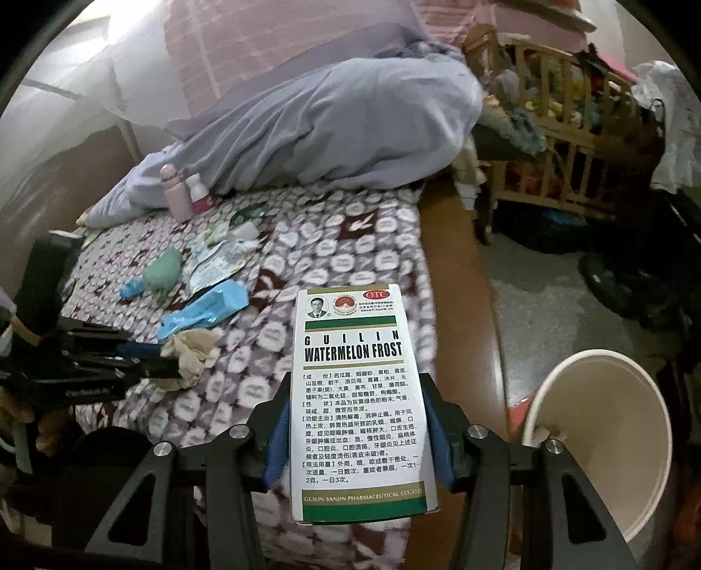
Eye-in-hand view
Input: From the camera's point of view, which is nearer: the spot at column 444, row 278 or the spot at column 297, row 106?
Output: The spot at column 444, row 278
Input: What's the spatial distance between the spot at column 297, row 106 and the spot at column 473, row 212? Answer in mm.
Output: About 857 mm
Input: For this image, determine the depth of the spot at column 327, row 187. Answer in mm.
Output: About 422 mm
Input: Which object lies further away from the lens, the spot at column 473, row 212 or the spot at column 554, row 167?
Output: The spot at column 473, row 212
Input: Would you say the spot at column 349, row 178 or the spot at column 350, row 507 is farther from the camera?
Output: The spot at column 349, row 178
